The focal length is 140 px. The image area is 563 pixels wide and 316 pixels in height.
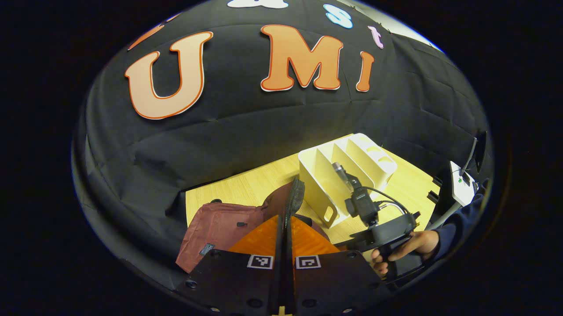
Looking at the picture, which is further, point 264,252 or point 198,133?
point 198,133

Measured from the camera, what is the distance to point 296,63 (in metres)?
0.368

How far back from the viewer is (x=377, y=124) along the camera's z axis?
973 mm

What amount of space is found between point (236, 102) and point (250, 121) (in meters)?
0.103

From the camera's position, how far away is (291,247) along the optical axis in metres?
0.081

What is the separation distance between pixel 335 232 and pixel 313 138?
51.3cm

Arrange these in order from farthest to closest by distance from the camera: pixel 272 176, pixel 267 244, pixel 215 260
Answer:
pixel 272 176 → pixel 267 244 → pixel 215 260

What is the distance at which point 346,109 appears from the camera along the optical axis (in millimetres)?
667

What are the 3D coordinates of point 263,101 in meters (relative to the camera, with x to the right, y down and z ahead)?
(-0.058, -0.233, 0.436)

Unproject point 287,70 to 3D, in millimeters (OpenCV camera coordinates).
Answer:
(25, -346, 381)

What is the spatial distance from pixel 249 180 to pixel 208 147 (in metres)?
0.255

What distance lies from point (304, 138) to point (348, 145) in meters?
0.220

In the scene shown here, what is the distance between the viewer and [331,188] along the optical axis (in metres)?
0.485

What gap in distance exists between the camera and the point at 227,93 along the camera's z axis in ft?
1.188

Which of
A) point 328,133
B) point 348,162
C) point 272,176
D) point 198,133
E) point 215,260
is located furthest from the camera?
point 328,133

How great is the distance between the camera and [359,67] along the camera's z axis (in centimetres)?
47.7

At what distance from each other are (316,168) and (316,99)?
331 mm

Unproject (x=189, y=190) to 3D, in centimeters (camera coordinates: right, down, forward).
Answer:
(-44.2, 16.3, 57.1)

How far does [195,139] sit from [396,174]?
910mm

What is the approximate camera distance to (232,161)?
0.573m

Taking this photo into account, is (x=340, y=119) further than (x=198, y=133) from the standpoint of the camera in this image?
Yes

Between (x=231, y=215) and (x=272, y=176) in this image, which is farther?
(x=272, y=176)

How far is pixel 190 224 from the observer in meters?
0.323
